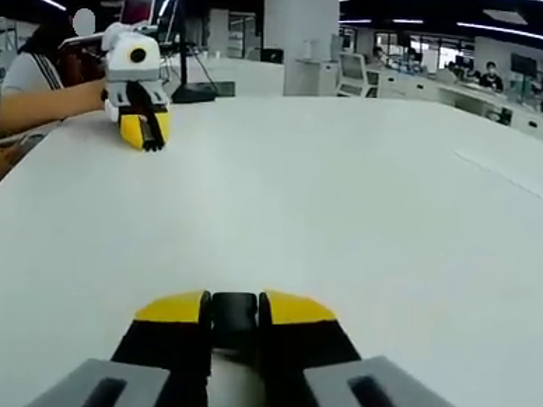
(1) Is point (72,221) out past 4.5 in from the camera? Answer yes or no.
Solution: yes
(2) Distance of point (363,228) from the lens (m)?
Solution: ~0.228 m
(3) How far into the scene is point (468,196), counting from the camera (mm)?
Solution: ~309 mm
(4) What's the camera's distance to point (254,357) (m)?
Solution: ~0.118 m
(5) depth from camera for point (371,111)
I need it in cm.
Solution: ~69.6 cm
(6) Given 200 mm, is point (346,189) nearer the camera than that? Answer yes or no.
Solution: no
